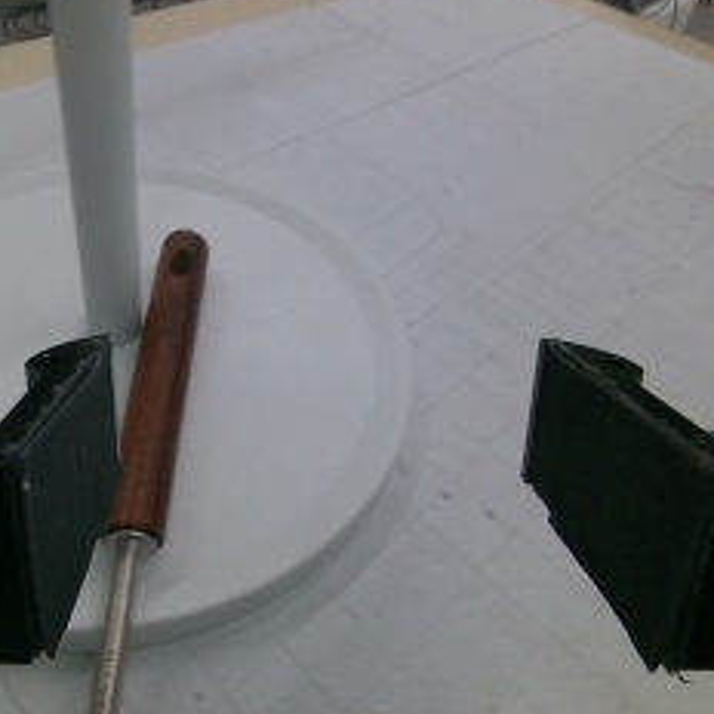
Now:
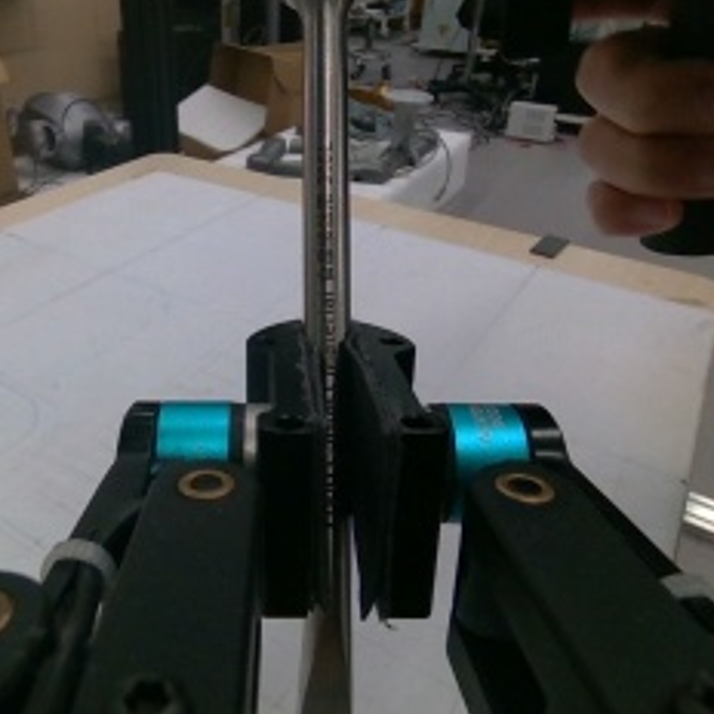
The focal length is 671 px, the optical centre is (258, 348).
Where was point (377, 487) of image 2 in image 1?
on the gripper
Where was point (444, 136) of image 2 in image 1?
out of view
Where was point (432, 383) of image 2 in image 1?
out of view
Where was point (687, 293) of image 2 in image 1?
out of view
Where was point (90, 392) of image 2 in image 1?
[486, 205]
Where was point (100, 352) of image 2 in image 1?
[480, 163]
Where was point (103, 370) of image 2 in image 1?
[491, 184]
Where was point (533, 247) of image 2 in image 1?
out of view
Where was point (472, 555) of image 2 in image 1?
on the gripper
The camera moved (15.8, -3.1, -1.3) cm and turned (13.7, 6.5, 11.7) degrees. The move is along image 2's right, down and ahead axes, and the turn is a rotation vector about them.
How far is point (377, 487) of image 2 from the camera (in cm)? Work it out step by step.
In image 1: it moves with the camera, so can't triangulate
Estimated depth ≈ 8.3 cm
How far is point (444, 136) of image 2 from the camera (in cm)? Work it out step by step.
In image 1: out of view, so can't triangulate
Estimated depth ≈ 238.2 cm
